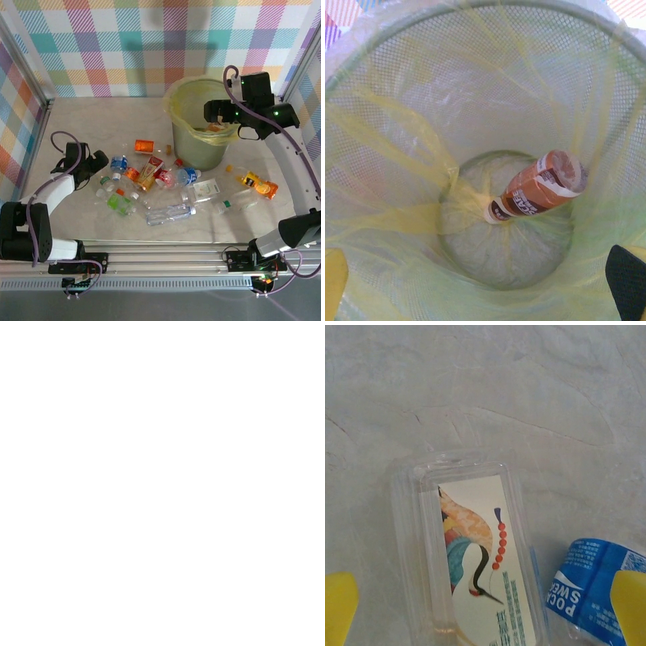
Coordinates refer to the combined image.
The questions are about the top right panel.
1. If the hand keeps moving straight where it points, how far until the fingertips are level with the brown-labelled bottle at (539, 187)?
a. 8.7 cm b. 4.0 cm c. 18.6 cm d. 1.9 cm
c. 18.6 cm
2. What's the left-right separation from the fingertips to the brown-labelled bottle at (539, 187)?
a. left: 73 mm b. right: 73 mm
b. right: 73 mm
